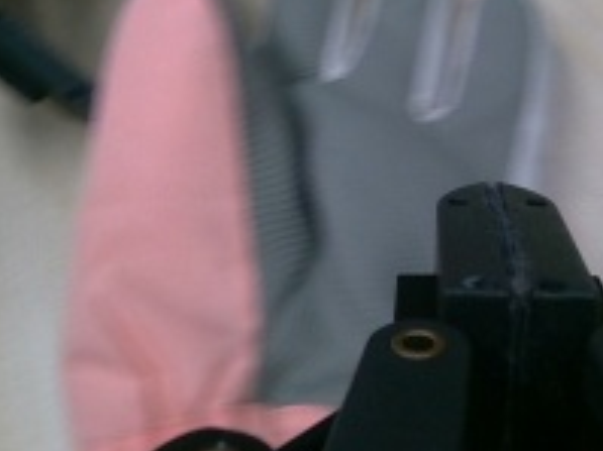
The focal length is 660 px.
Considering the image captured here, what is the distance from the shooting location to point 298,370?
0.126 metres

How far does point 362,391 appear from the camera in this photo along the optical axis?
0.064 metres

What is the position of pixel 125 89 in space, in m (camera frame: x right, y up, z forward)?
(-0.039, 0.031, 0.157)

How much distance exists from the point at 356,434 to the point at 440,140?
0.105 metres

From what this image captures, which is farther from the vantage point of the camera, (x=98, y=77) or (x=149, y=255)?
(x=98, y=77)

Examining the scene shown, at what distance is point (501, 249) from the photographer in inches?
3.38

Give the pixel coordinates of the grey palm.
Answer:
(386, 128)

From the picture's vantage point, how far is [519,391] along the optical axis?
7.7 centimetres

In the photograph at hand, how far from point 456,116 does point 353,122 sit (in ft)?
0.082

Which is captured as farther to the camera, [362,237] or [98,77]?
[98,77]

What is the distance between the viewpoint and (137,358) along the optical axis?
0.146 meters

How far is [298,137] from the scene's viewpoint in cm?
15.9

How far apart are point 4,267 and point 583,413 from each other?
0.566 ft

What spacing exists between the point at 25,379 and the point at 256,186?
84 millimetres

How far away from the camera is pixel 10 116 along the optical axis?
0.747 feet

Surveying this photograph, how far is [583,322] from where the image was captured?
2.90 inches

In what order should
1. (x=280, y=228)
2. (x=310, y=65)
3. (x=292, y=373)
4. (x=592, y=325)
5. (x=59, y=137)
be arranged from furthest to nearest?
(x=59, y=137) → (x=310, y=65) → (x=280, y=228) → (x=292, y=373) → (x=592, y=325)

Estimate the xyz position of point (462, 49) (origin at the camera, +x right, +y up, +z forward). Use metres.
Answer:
(0.042, 0.046, 0.167)
